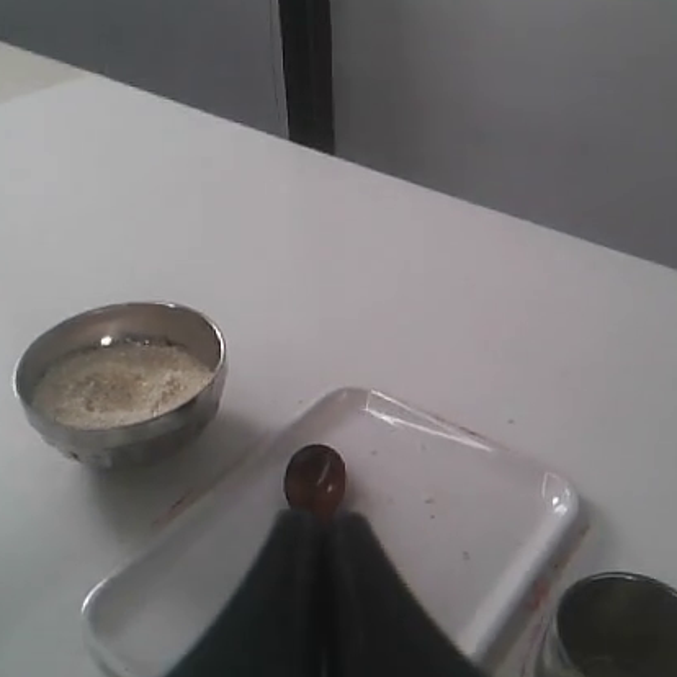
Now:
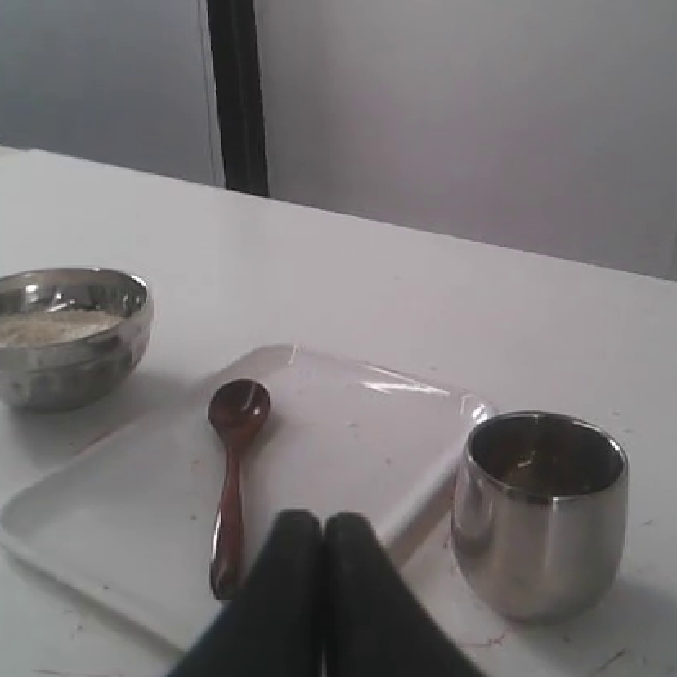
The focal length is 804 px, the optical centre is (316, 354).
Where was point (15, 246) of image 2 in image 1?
[80, 221]
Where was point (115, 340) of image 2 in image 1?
[191, 404]
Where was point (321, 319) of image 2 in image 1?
[395, 345]
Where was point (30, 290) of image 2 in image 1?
[104, 333]
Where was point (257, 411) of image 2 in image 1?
[332, 487]
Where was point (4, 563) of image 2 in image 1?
[95, 666]
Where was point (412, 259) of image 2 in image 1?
[492, 257]
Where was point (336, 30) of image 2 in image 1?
out of view
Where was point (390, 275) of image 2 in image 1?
[467, 282]
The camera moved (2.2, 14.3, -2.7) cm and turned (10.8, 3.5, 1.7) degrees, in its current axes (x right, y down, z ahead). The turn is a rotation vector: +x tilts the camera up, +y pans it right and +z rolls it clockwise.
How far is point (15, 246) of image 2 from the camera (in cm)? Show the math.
Same point in image 1: (80, 221)
Lens distortion: small
Without the rotation = (80, 221) rotated by (-10.8, -3.5, -1.7) degrees = (27, 380)
Shift in y = 380 - 246 = 134 px
Pixels from centre = 380 - 354 = 26 px
Depth = (focal length * move down - pixels from centre * move ahead) / shift = (804 * 14.3 - 26 * (-2.7)) / 134 = (11497.2 - (-70.2)) / 134 = 11567.4 / 134 = 86.3 cm
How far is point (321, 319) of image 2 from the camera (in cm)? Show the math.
Same point in image 1: (395, 345)
Lens distortion: small
Without the rotation = (395, 345) rotated by (-10.8, -3.5, -1.7) degrees = (348, 496)
Shift in y = 496 - 319 = 177 px
Pixels from centre = 496 - 354 = 142 px
Depth = (focal length * move down - pixels from centre * move ahead) / shift = (804 * 14.3 - 142 * (-2.7)) / 177 = (11497.2 - (-383.4)) / 177 = 11880.6 / 177 = 67.1 cm
